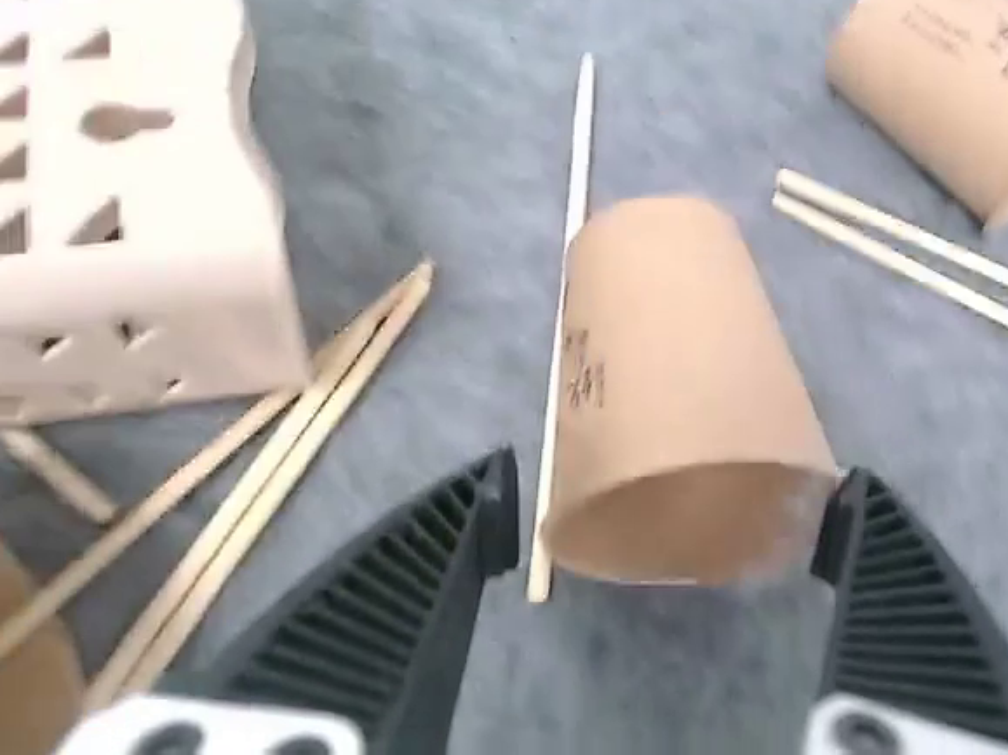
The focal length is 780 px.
Using top-left origin pixel coordinates, which of the brown paper cup at (x=655, y=394) or the stick at (x=540, y=576) has the maximum vertical coordinate?
The stick.
With pixel rows counted downward from the top edge, which has the smaller row number, the brown paper cup at (x=655, y=394) or the stick at (x=540, y=576)?
The brown paper cup.
